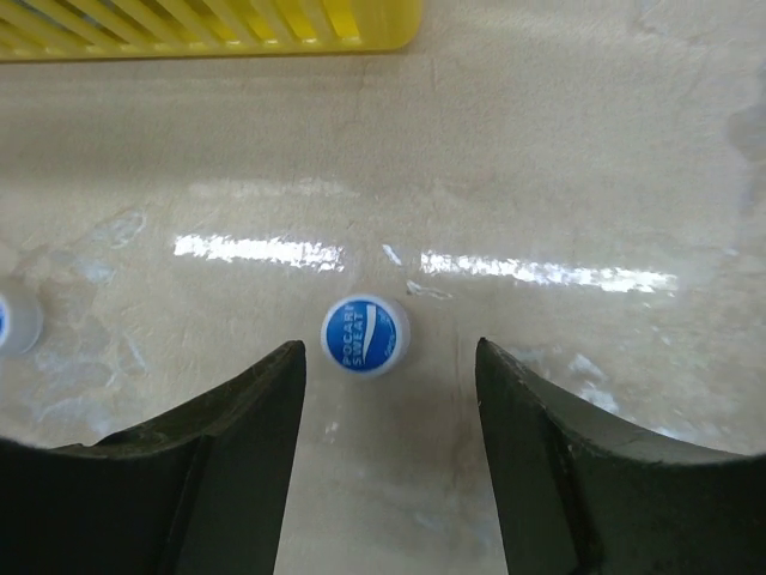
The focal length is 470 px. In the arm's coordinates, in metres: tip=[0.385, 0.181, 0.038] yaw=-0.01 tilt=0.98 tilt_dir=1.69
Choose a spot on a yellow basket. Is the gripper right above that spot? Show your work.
Yellow basket: pixel (38, 29)
Spot straight below the gripper: (393, 350)
Gap right in the image ~ -0.120 m
Gap up in the image ~ 0.111 m
Image right, in the arm's axes = (cos(yaw), sin(yaw)) = (cos(-0.01), sin(-0.01)) = (1.000, -0.010)
Image up, in the arm's axes = (-sin(yaw), cos(yaw)) = (0.010, 1.000)
Move = gap right * image right + gap up * image up = -0.120 * (1.000, -0.010) + 0.111 * (0.010, 1.000) = (-0.119, 0.112) m
New position = tip + move = (0.385, 0.181) + (-0.119, 0.112) = (0.266, 0.293) m
Distance to move = sqrt((-0.119)**2 + 0.112**2) = 0.163 m
Lined up (within 0.02 m)? 0.163 >= 0.02, so no
